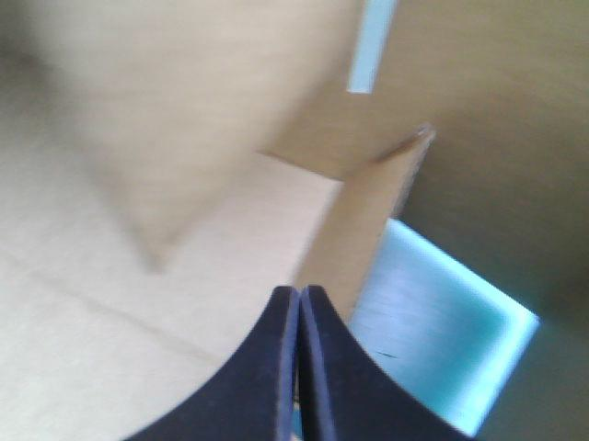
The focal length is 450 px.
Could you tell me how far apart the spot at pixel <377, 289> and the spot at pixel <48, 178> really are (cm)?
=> Roughly 18.0 centimeters
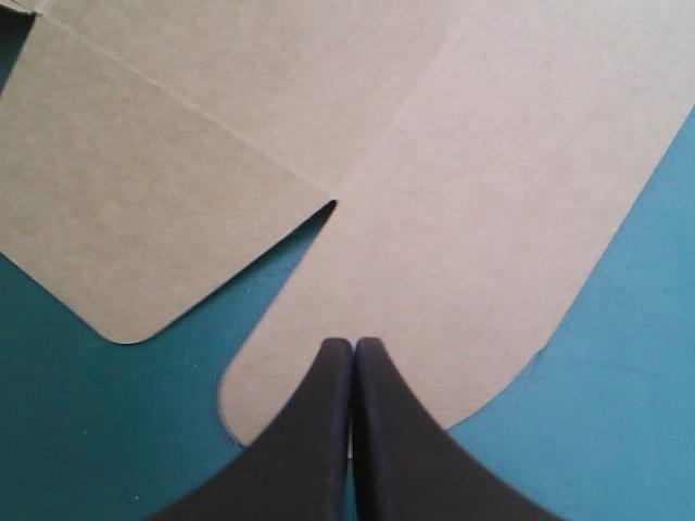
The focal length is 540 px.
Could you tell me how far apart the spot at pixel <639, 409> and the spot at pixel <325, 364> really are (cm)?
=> Roughly 14.5 centimeters
